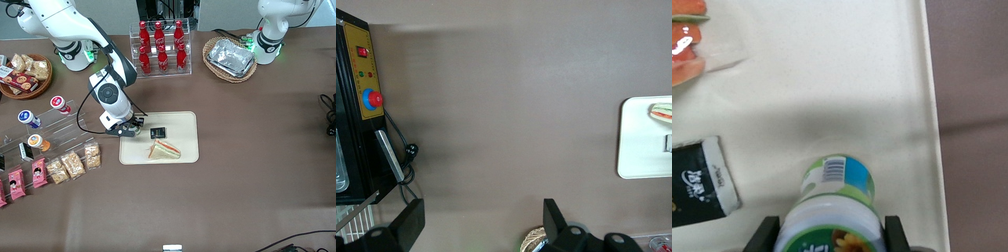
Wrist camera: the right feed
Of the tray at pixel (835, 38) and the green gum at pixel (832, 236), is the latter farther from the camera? no
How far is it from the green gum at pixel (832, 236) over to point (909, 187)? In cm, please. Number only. 10.1
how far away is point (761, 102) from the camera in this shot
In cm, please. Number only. 21.2
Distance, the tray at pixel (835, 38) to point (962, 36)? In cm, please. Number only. 8.4
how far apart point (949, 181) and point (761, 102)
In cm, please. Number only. 14.6
